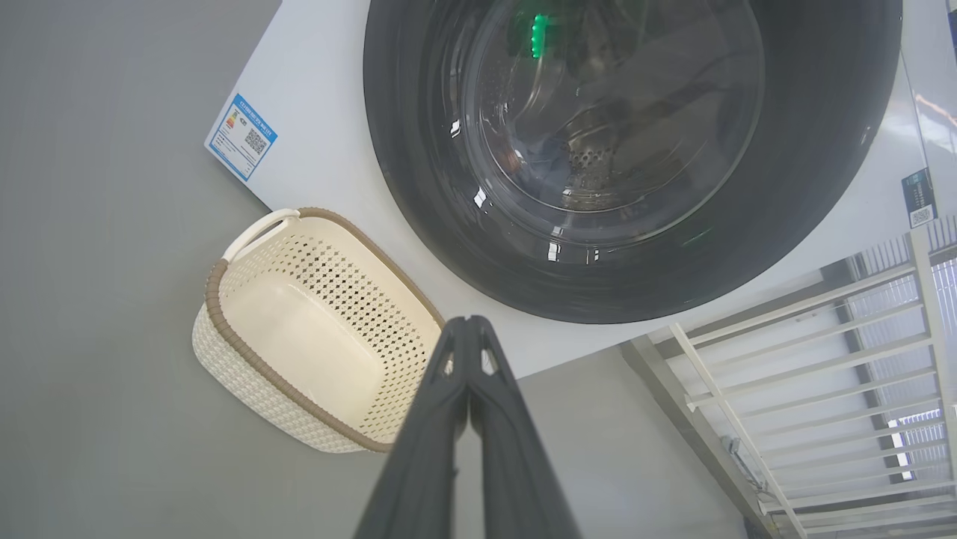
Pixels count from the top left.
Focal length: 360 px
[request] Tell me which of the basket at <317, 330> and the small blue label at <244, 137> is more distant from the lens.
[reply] basket
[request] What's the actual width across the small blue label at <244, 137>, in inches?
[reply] 2.7
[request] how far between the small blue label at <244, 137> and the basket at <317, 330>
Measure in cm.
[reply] 27.5
